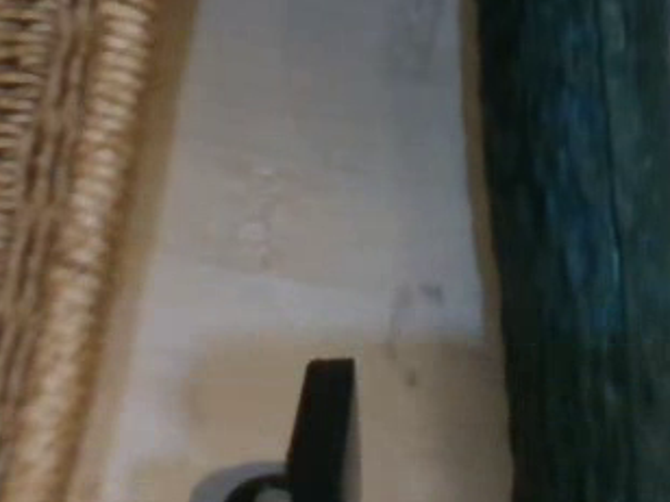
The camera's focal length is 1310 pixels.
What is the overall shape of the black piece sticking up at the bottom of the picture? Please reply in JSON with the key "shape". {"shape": "long and narrow"}
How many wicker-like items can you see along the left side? There is one wicker-like item on the left.
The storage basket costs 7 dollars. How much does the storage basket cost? 7 dollars
What's the depth to the spot @ (581, 124)? Report lengths in millimetres. Reply in plain English. The distance between the camera and the spot @ (581, 124) comes out to 246 millimeters.
What's the distance to the spot at (594, 479) from the camera position? Report lengths in millimetres. Reply in plain English. The camera sees the spot at (594, 479) at a depth of 244 millimeters.
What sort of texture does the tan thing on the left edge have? A woven, braided texture
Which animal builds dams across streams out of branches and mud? The beaver
Please tell me the depth of the spot at (11, 413) as seen from the camera. Report lengths in millimetres. Reply in plain English. From the viewpoint of this photo, the spot at (11, 413) is 283 millimeters away.
